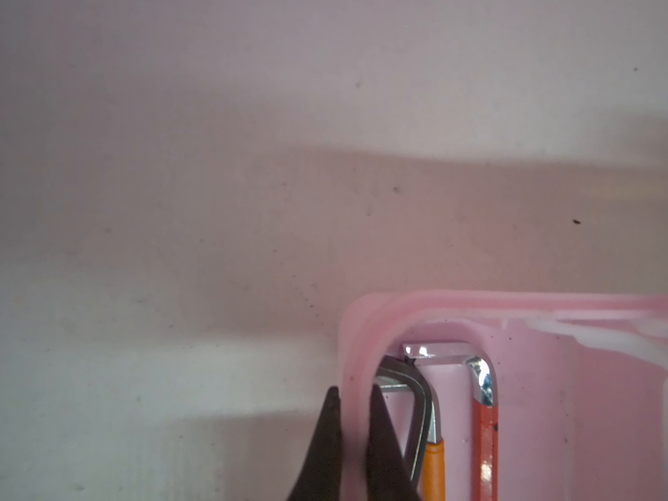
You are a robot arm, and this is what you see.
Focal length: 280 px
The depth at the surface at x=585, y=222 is 6.4 inches.
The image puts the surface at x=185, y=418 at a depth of 5.3 inches.
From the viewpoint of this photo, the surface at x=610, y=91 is 6.6 inches away.
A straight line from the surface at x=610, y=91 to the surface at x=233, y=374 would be 10.6 inches long.
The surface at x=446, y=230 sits 5.9 inches from the camera.
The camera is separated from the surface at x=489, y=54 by 6.2 inches.
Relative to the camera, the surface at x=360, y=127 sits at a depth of 5.7 inches.
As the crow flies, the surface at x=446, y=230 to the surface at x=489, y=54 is 3.9 inches.
